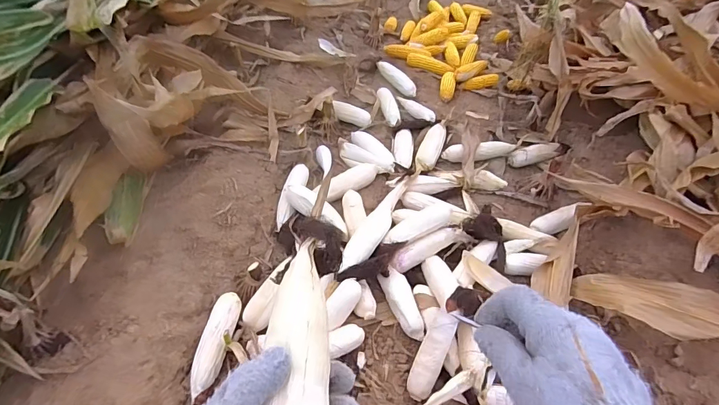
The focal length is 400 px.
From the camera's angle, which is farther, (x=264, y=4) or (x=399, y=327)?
(x=264, y=4)

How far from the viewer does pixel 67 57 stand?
1041 millimetres

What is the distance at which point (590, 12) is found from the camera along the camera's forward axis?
145.6cm

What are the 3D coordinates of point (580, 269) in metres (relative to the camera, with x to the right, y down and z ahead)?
(0.559, 0.168, 1.024)

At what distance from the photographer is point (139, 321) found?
80.7cm

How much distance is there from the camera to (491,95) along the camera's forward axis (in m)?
1.46

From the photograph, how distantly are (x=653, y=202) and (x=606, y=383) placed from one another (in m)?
0.76

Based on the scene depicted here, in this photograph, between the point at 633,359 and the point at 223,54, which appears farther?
the point at 223,54

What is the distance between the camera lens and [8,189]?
2.862 ft

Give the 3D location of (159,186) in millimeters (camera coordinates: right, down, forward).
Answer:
(-529, -41, 1069)

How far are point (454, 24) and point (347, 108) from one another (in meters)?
0.82

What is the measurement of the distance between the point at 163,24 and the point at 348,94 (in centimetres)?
63.7

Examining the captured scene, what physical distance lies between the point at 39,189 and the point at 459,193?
3.358 ft

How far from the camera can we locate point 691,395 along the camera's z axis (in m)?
0.77

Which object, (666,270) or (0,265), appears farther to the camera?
(666,270)

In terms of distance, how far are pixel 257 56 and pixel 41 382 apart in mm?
1218

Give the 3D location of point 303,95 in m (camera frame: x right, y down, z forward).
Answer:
(-0.192, -0.366, 1.381)

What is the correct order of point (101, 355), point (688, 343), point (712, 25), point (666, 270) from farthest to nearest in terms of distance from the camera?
point (712, 25) > point (666, 270) > point (688, 343) > point (101, 355)

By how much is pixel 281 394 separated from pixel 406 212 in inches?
30.43

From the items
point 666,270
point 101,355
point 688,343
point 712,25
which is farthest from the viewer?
point 712,25

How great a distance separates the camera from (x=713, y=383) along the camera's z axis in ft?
2.59

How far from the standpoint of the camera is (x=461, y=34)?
1.70 m

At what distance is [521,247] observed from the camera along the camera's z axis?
1.01 meters
